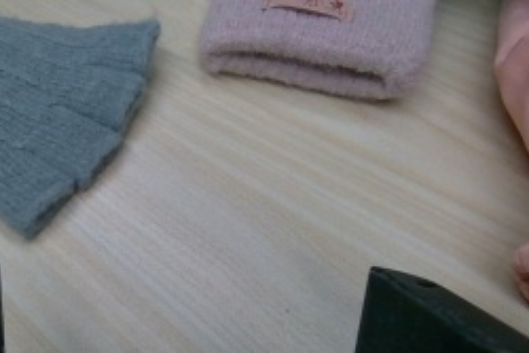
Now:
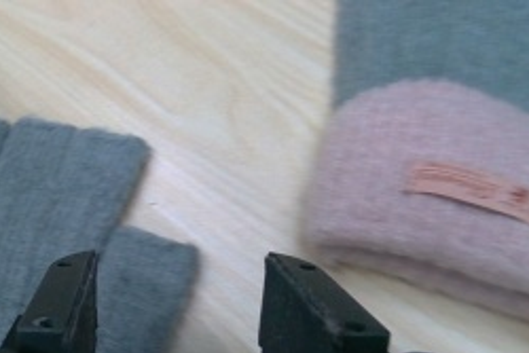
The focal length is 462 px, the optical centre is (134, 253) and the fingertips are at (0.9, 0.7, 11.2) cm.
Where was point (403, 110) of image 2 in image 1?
out of view
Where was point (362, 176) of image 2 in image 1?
[235, 4]
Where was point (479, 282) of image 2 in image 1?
[313, 64]
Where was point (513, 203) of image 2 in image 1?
[331, 8]
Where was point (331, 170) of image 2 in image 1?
[215, 6]
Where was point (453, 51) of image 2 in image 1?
out of view
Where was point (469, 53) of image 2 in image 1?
out of view
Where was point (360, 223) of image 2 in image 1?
[233, 30]
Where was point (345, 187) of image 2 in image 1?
[224, 12]
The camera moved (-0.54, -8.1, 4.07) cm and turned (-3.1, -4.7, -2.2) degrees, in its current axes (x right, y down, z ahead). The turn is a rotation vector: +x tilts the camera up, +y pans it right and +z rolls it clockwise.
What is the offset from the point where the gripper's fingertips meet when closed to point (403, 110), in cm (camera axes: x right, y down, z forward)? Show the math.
Same point in image 1: out of view, so can't triangulate
Depth ≈ 13.0 cm
Right of the camera = (x - centre x) × depth / focal length = (403 - 134) × 13.0 / 462 = 7.6 cm
Down from the camera = (y - centre y) × depth / focal length = (110 - 253) × 13.0 / 462 = -4.0 cm
Offset = (right, down, depth) - fingertips = (7.6, -4.0, 13.0) - (0.9, 0.7, 11.2) = (6.7, -4.7, 1.8) cm
Would closing now pinch that exact spot? no
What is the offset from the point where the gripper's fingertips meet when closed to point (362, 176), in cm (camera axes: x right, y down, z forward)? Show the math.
Same point in image 1: (235, 4)
Lens distortion: small
With the camera's turn undone = (235, 4) rotated by (3.1, 4.7, 2.2) degrees = (290, -30)
Parallax in y = -30 - 176 = -206 px
Pixels from centre = -30 - 253 = -283 px
Depth = (focal length × move down - pixels from centre × move ahead) / parallax = (462 × (-8.1) - (-283) × 4.07) / (-206) = (-3742.2 - (-1151.81)) / (-206) = -2590.39 / (-206) = 12.6 cm
Right of the camera = (x - centre x) × depth / focal length = (362 - 134) × 12.6 / 462 = 6.2 cm
Down from the camera = (y - centre y) × depth / focal length = (176 - 253) × 12.6 / 462 = -2.1 cm
Offset = (right, down, depth) - fingertips = (6.2, -2.1, 12.6) - (0.9, 0.7, 11.2) = (5.3, -2.8, 1.4) cm
Would closing now pinch that exact spot? no
